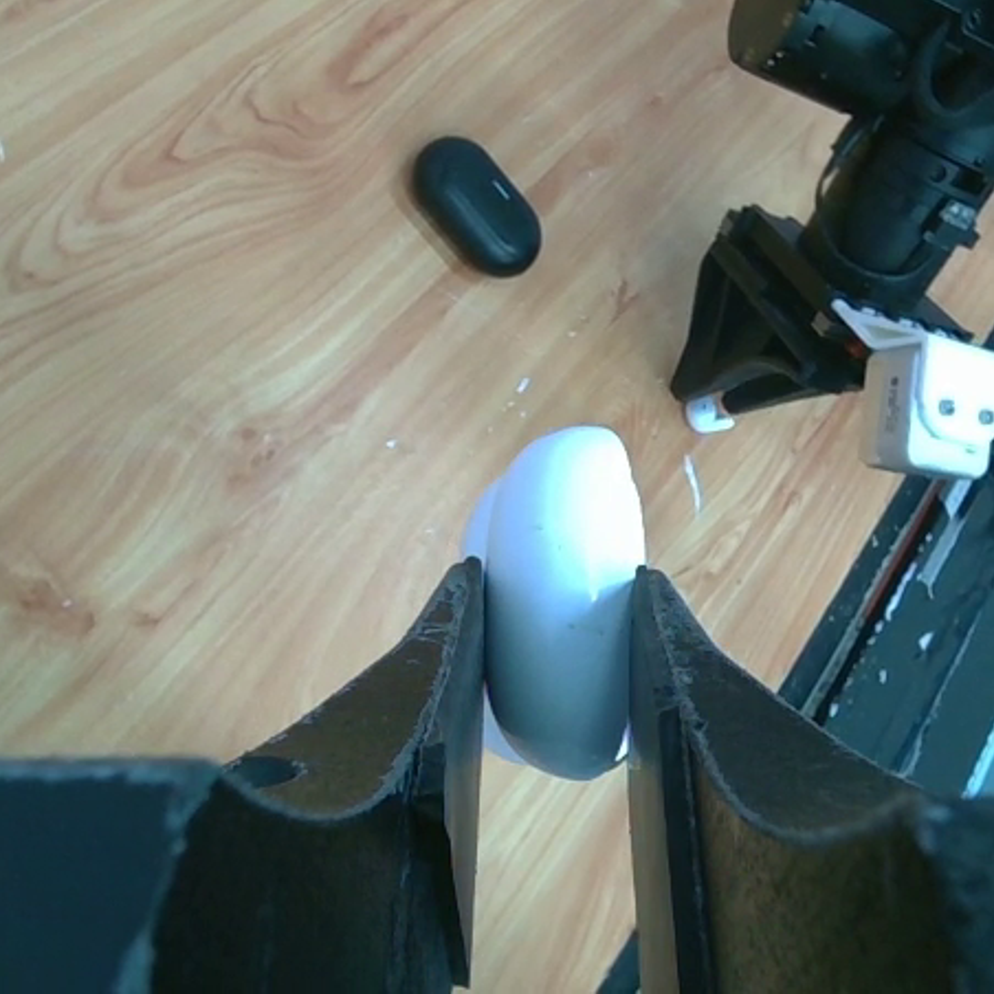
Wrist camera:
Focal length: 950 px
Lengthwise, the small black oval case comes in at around seven centimetres.
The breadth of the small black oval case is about four centimetres.
